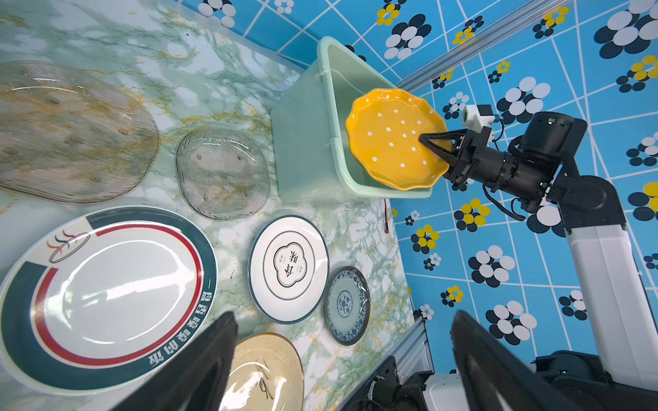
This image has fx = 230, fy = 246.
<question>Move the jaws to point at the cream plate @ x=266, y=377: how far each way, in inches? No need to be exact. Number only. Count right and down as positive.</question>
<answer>[-5, +13]</answer>
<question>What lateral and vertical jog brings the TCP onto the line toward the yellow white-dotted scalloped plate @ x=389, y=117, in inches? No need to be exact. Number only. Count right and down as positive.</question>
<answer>[+4, +0]</answer>
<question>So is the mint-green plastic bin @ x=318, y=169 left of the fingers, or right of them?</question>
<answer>left</answer>
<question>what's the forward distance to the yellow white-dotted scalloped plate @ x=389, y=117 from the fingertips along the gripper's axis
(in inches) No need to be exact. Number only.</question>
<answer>15</answer>
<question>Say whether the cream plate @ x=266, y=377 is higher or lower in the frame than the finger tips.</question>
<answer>Lower.</answer>
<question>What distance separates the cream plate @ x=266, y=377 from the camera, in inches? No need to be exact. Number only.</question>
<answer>14</answer>
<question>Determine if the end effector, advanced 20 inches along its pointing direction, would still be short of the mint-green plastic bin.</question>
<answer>No.</answer>
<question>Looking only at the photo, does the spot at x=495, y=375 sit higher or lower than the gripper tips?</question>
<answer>Lower.</answer>
